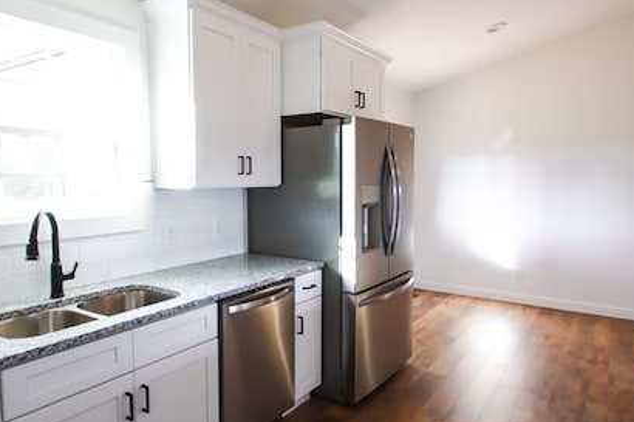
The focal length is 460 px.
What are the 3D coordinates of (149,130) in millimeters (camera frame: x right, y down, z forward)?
(-910, -435, 2500)

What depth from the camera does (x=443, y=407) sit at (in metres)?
2.84

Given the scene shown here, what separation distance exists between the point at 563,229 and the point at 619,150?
35.4 inches

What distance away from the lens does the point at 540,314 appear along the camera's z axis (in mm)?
4689

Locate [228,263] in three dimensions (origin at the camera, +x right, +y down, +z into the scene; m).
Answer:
(-0.54, 0.32, 2.80)

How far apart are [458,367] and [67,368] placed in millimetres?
2754

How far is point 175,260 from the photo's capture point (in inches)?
106

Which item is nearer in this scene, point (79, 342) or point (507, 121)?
point (79, 342)

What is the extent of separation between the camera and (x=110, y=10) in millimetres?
2318

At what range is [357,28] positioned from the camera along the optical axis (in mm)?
3498

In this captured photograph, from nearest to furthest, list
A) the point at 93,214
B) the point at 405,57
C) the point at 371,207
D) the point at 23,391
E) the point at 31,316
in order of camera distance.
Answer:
1. the point at 23,391
2. the point at 31,316
3. the point at 93,214
4. the point at 371,207
5. the point at 405,57

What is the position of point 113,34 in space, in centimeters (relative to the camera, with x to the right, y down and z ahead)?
(-102, -88, 232)

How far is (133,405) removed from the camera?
67.9 inches

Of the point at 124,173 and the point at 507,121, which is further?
the point at 507,121

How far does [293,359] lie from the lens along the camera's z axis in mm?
2536

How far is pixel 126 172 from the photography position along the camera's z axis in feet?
7.91

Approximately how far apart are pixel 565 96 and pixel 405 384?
336 centimetres

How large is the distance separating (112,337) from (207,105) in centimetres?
128

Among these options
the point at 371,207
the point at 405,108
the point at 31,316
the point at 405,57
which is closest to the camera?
the point at 31,316

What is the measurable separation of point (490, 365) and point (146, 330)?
268 centimetres

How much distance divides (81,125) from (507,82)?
4.28 metres

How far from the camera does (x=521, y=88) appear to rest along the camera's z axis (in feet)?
16.1

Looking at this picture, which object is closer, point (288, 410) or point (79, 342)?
point (79, 342)
